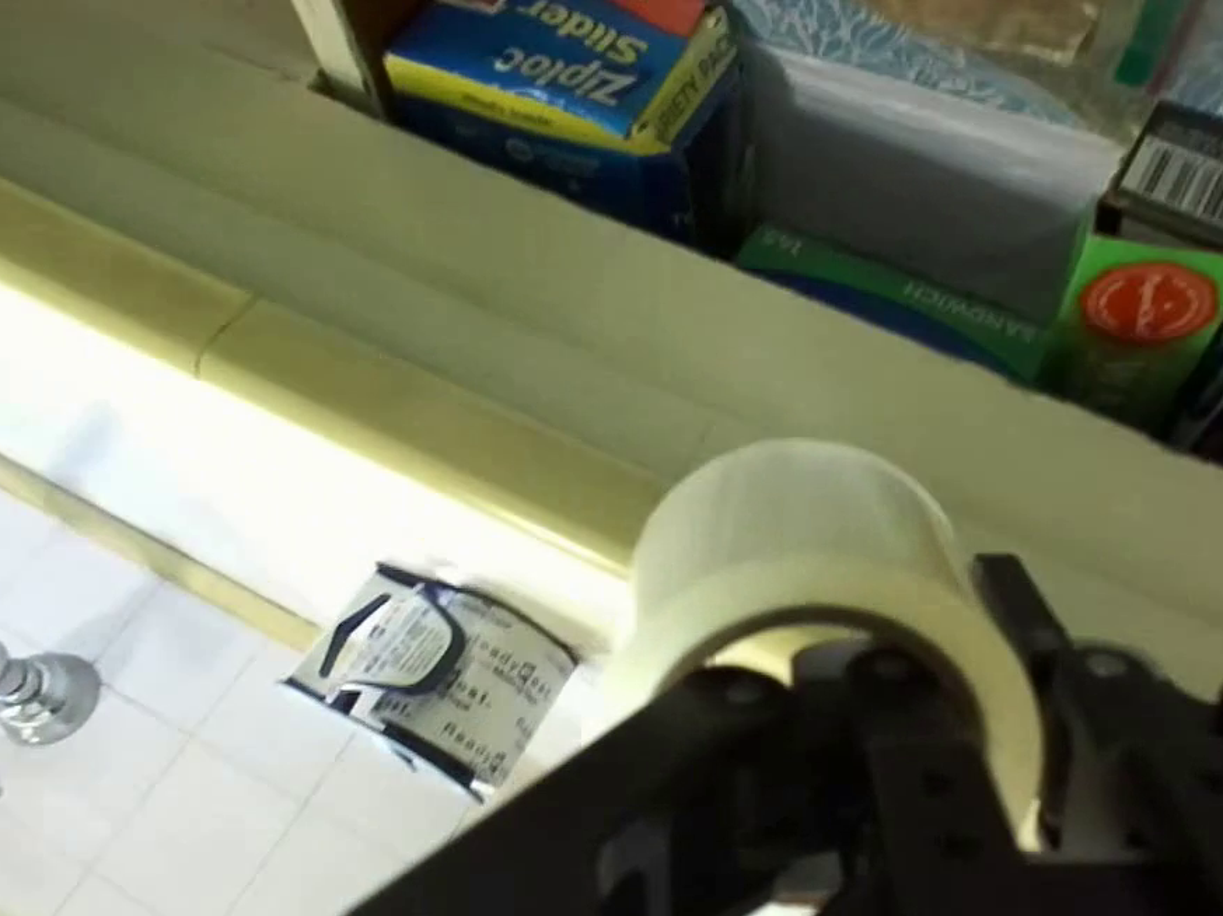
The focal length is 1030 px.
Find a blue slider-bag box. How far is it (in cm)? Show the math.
Position in the image: (566, 93)
Edge pixels: (395, 109), (747, 131)
Apparent span = sqrt((747 - 395)^2 + (131 - 109)^2) = 353 px
Actual span ≈ 12.1 cm
Depth = focal length * actual span / apparent span = 1030 * 12.1 / 353 = 35.3 cm
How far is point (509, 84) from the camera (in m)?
0.323
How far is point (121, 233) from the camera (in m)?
0.286
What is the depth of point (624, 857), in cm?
9.7
